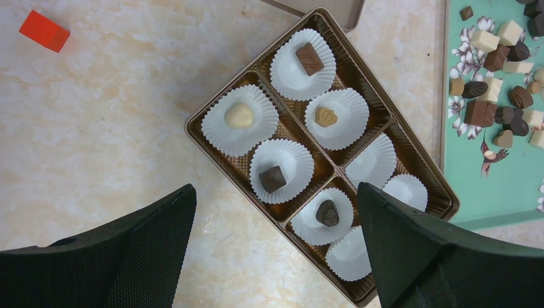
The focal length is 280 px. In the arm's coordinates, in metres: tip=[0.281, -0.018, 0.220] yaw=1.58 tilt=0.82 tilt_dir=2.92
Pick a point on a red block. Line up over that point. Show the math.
Red block: pixel (38, 29)
Going straight down, the gripper lands at: (238, 159)
Offset right in the picture ≈ -0.191 m
Offset up in the picture ≈ 0.129 m
Picture right, in the arm's axes = (cos(yaw), sin(yaw)) = (cos(1.58), sin(1.58)) = (-0.009, 1.000)
Picture up, in the arm's axes = (-sin(yaw), cos(yaw)) = (-1.000, -0.009)
Move = offset right · picture right + offset up · picture up = -0.191 · (-0.009, 1.000) + 0.129 · (-1.000, -0.009) = (-0.127, -0.192) m
Target = tip + move = (0.281, -0.018) + (-0.127, -0.192) = (0.154, -0.210) m
Length of the move = √((-0.127)² + (-0.192)²) = 0.230 m
Already lined up (within 0.02 m)? 0.230 ≥ 0.02, so no
